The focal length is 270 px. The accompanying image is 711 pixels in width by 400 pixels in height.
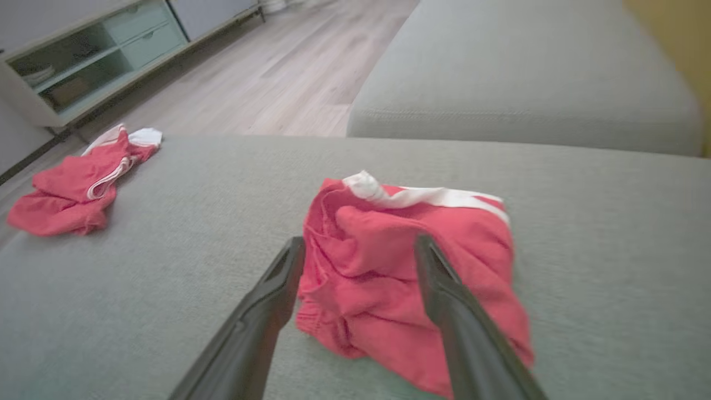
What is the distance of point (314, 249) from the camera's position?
186 mm

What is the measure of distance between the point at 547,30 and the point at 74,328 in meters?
0.827

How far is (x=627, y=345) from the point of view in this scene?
0.159 meters

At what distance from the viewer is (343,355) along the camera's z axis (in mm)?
176

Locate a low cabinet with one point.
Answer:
(83, 66)

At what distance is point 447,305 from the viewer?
3.01 inches

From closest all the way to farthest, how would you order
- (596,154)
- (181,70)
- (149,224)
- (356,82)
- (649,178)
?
(649,178), (596,154), (149,224), (356,82), (181,70)

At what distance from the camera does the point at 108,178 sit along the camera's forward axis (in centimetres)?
39.4

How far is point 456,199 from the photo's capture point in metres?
0.215

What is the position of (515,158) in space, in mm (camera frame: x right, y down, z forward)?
(171, -69, 290)

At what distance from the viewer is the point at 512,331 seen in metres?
0.132

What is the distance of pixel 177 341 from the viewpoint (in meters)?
0.218

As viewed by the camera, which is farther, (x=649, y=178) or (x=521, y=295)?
(x=649, y=178)

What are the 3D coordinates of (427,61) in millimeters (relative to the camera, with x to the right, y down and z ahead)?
(137, -304, 514)

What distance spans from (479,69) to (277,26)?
8.589ft

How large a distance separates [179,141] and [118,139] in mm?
87

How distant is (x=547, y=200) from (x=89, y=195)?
57.2 centimetres

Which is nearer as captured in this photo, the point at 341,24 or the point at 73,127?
the point at 73,127
